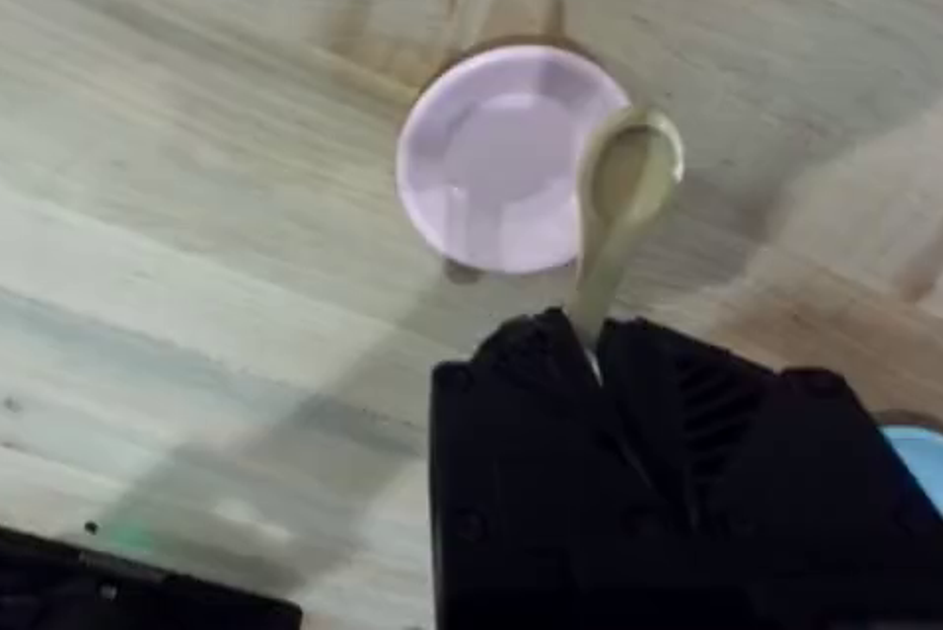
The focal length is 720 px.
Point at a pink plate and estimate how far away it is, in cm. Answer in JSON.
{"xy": [507, 117], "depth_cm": 23.0}
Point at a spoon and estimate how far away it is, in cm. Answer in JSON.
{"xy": [634, 158], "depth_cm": 19.0}
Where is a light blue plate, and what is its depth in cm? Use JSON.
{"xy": [932, 453], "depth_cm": 30.4}
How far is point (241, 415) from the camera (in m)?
0.312
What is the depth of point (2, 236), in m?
0.264
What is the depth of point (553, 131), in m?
0.232
